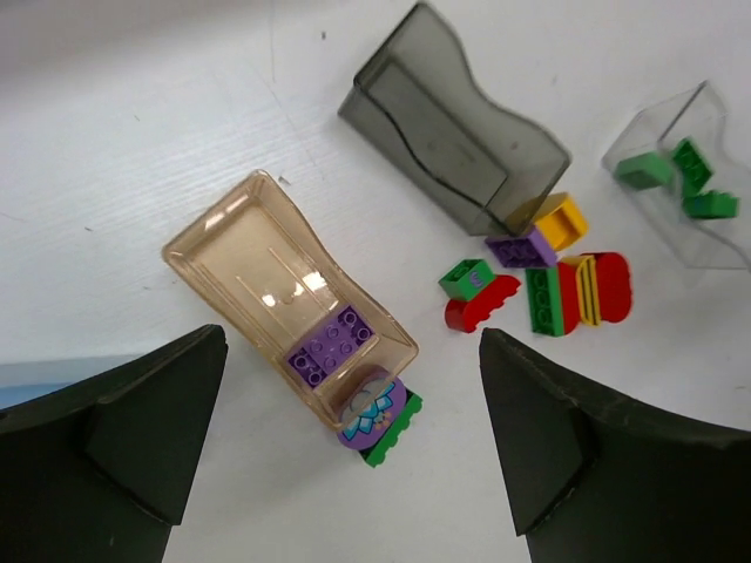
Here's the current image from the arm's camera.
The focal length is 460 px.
Suppose a gust pushed the green lego near (x=471, y=276) leftward in the camera's view. Would that bring it nearer to the green brick near (x=645, y=170) side to side?
no

Swinging the camera right or left: which one points it more away from the purple brick near (x=528, y=251)?
left

If this photo were printed on thin paper and viewed through the back against a light, would the green brick near (x=645, y=170) appear to the left or right of the purple brick near (x=528, y=251)?
left

